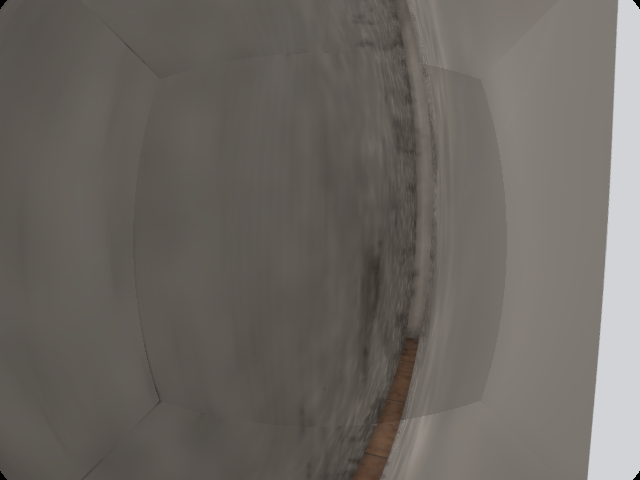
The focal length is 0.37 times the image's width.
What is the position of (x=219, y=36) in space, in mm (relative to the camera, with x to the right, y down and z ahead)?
(-62, -125, 99)

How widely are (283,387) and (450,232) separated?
0.627ft

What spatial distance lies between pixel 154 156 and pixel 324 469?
1.828ft

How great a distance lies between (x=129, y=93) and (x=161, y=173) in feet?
0.14

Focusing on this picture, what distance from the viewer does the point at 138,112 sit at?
7.2 cm

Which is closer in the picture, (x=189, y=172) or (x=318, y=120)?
(x=189, y=172)

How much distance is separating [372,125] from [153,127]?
0.41 metres

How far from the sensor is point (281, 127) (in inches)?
6.63

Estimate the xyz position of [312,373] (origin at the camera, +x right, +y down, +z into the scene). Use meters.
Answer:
(-0.009, 0.153, 0.243)

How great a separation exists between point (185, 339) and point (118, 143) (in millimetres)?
100

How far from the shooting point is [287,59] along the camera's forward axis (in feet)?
0.53

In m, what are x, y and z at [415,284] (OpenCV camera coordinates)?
(0.760, 0.354, 1.767)

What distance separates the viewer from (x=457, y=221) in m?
0.10

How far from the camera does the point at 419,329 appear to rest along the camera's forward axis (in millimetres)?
1795

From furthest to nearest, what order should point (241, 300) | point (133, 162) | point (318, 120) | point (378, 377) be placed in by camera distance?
point (378, 377)
point (318, 120)
point (241, 300)
point (133, 162)

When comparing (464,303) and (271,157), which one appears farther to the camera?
(271,157)

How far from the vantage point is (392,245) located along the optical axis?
0.66 metres

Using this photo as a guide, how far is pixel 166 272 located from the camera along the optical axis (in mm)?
96

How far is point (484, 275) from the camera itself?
0.141 feet

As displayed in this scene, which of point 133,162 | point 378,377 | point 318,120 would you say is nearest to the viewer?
point 133,162

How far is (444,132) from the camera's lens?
0.16 metres

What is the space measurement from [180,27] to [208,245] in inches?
4.94

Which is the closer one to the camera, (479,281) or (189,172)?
(479,281)
